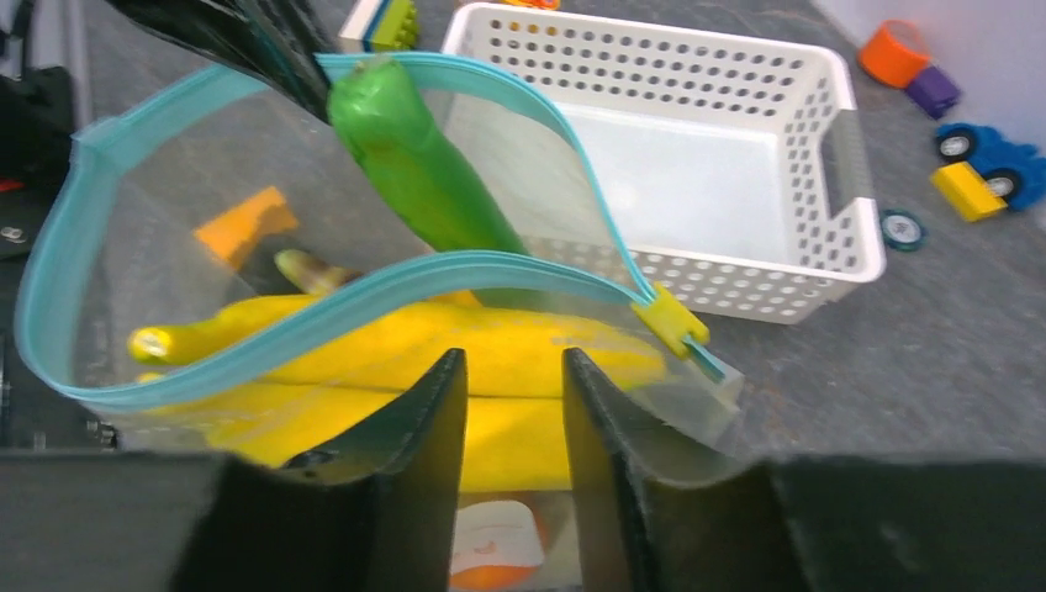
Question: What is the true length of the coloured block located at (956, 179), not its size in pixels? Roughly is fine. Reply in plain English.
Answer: Somewhere around 52 millimeters.

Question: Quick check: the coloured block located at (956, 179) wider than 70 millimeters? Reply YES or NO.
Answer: NO

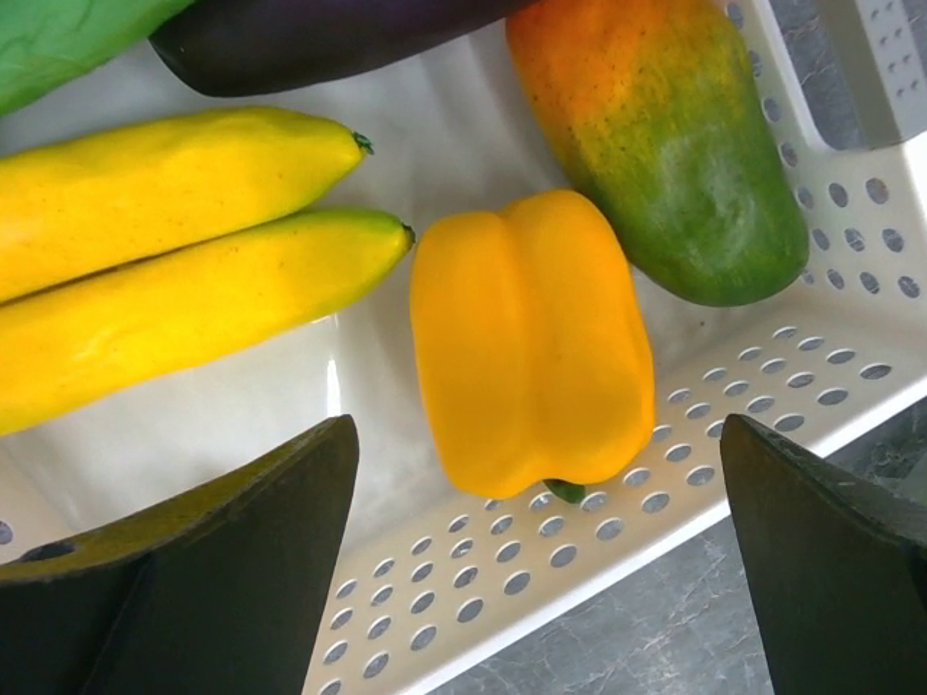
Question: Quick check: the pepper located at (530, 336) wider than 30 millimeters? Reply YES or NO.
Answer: YES

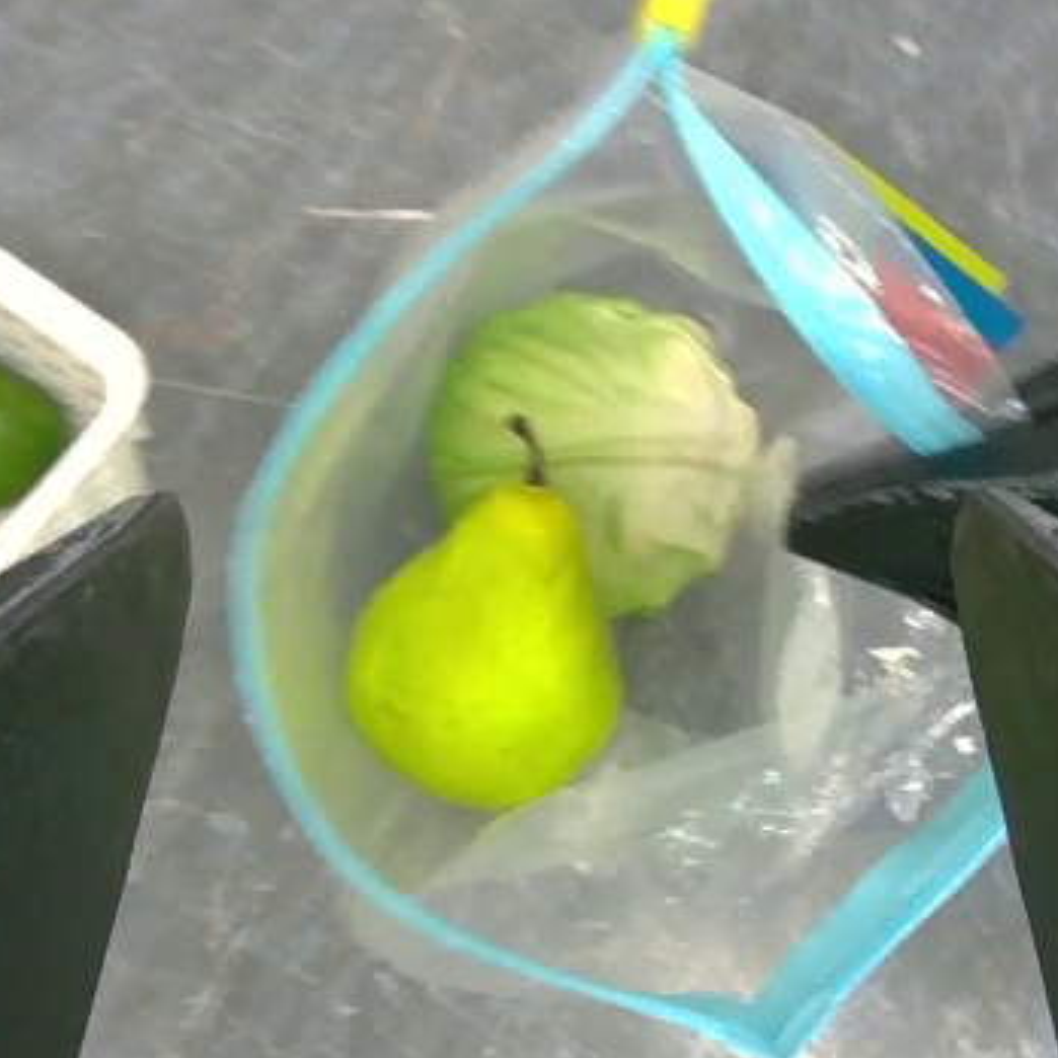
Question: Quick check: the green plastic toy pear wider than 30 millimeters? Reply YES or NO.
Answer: YES

